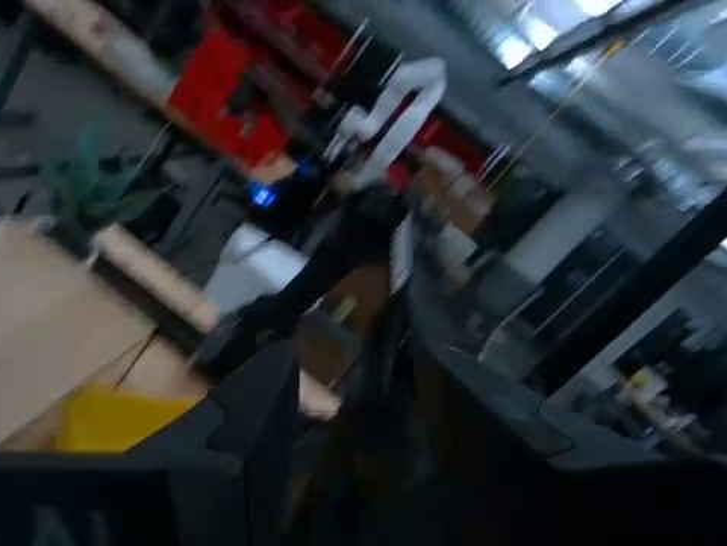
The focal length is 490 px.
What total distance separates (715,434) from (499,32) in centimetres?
409.0

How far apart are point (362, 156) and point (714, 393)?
4.394m

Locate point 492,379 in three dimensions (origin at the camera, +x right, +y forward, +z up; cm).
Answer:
(2.1, 8.3, -1.8)

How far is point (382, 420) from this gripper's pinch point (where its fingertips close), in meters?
0.217

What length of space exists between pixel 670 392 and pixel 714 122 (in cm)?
252.0

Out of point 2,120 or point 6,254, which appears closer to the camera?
point 6,254

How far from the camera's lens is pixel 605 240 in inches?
190.91

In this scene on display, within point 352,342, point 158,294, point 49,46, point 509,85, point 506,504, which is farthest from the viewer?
point 509,85

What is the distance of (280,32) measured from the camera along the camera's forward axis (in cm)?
379.2

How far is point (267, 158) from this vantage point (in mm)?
2344

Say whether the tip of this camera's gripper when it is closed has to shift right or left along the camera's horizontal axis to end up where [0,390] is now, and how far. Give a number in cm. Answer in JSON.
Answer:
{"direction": "left", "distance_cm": 27.3}

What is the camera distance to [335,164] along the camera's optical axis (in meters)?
2.572

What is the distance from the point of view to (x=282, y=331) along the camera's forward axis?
29.81 inches

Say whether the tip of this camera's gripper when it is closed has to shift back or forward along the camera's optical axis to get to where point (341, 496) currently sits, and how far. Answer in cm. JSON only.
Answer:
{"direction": "forward", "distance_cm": 20.0}

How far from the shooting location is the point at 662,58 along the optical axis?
3.683m

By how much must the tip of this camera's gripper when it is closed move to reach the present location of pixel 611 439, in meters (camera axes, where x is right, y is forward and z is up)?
(0.032, -0.044, -0.001)

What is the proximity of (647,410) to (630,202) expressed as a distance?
2.000 m

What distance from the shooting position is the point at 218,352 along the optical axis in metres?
0.767

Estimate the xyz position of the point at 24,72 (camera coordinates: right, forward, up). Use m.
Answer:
(-2.313, 3.139, 1.375)

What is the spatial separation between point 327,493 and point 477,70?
15.397 ft

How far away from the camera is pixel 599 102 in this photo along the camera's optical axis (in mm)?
4387

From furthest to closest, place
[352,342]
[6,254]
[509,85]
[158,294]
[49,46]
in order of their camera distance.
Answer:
[509,85], [49,46], [352,342], [158,294], [6,254]

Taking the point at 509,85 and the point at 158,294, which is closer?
the point at 158,294

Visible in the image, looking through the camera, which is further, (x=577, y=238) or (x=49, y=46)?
(x=577, y=238)

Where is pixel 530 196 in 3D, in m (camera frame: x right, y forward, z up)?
(1.573, 4.804, 0.725)

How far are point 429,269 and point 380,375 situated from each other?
84 mm

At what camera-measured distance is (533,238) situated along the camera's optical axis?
4.913m
